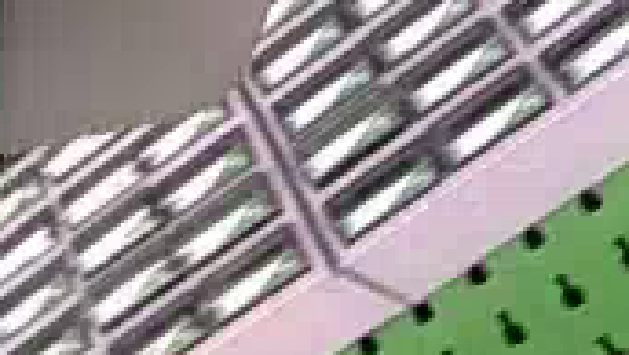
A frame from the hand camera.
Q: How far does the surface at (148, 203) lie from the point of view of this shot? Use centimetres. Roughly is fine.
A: 55 centimetres
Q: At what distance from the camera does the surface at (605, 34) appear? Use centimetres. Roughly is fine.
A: 45 centimetres
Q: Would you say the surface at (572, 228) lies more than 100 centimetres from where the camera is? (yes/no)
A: no
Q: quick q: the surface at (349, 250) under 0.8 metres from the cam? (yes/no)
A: yes
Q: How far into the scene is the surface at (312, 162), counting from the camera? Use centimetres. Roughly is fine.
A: 50 centimetres
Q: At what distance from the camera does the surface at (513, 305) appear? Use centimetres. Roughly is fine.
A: 59 centimetres
